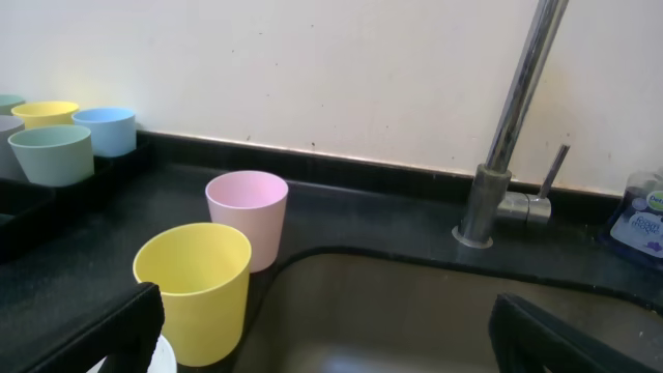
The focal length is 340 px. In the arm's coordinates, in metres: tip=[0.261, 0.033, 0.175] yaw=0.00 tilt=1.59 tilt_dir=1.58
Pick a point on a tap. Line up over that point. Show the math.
Tap: at (508, 136)
Going straight down, the gripper lands: below the picture
Gap right in the picture ≈ 0.182 m
Gap up in the picture ≈ 0.269 m
Picture right, in the arm's axes = (cos(yaw), sin(yaw)) = (cos(0.00), sin(0.00)) = (1.000, 0.000)
Picture up, in the arm's axes = (-sin(yaw), cos(yaw)) = (0.000, 1.000)
Move = gap right × picture right + gap up × picture up = 0.182 × (1.000, 0.000) + 0.269 × (0.000, 1.000) = (0.182, 0.269) m
Goal = tip + move = (0.261, 0.033) + (0.182, 0.269) = (0.443, 0.302) m
Distance to move = √(0.182² + 0.269²) = 0.325 m
Lined up to begin with (within 0.02 m)? 0.325 ≥ 0.02, so no
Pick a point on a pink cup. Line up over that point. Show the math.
Pink cup: at (250, 217)
Going straight down, the gripper lands: below the picture
Gap right in the picture ≈ -0.069 m
Gap up in the picture ≈ 0.177 m
Picture right, in the arm's axes = (cos(yaw), sin(yaw)) = (cos(0.00), sin(0.00)) = (1.000, 0.000)
Picture up, in the arm's axes = (-sin(yaw), cos(yaw)) = (0.000, 1.000)
Move = gap right × picture right + gap up × picture up = -0.069 × (1.000, 0.000) + 0.177 × (0.000, 1.000) = (-0.069, 0.177) m
Goal = tip + move = (0.261, 0.033) + (-0.069, 0.177) = (0.192, 0.210) m
Distance to move = √((-0.069)² + 0.177²) = 0.190 m
Lined up to begin with (within 0.02 m)? 0.190 ≥ 0.02, so no
